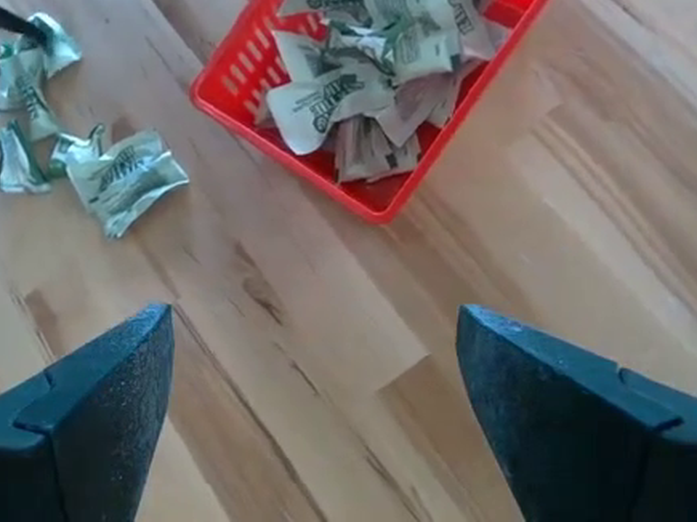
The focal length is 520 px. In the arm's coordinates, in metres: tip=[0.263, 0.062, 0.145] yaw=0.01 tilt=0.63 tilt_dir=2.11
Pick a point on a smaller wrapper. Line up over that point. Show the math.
Smaller wrapper: at (20, 178)
Going straight down, the gripper lands at: (408, 325)
Error right in the picture ≈ -0.230 m
Error up in the picture ≈ 0.091 m
Picture right, in the arm's axes = (cos(yaw), sin(yaw)) = (cos(0.01), sin(0.01)) = (1.000, 0.010)
Picture up, in the arm's axes = (-sin(yaw), cos(yaw)) = (-0.010, 1.000)
Move = error right × picture right + error up × picture up = -0.230 × (1.000, 0.010) + 0.091 × (-0.010, 1.000) = (-0.231, 0.089) m
Target = tip + move = (0.263, 0.062) + (-0.231, 0.089) = (0.032, 0.151) m
Distance to move = √((-0.231)² + 0.089²) = 0.248 m
Lined up before the move (within 0.02 m)? 0.248 ≥ 0.02, so no
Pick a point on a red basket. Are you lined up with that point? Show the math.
Red basket: at (244, 71)
Going straight down, the gripper lands at: (408, 325)
Error right in the picture ≈ -0.070 m
Error up in the picture ≈ 0.126 m
Picture right, in the arm's axes = (cos(yaw), sin(yaw)) = (cos(0.01), sin(0.01)) = (1.000, 0.010)
Picture up, in the arm's axes = (-sin(yaw), cos(yaw)) = (-0.010, 1.000)
Move = error right × picture right + error up × picture up = -0.070 × (1.000, 0.010) + 0.126 × (-0.010, 1.000) = (-0.071, 0.125) m
Target = tip + move = (0.263, 0.062) + (-0.071, 0.125) = (0.192, 0.187) m
Distance to move = √((-0.071)² + 0.125²) = 0.144 m
Lined up (within 0.02 m)? 0.144 ≥ 0.02, so no
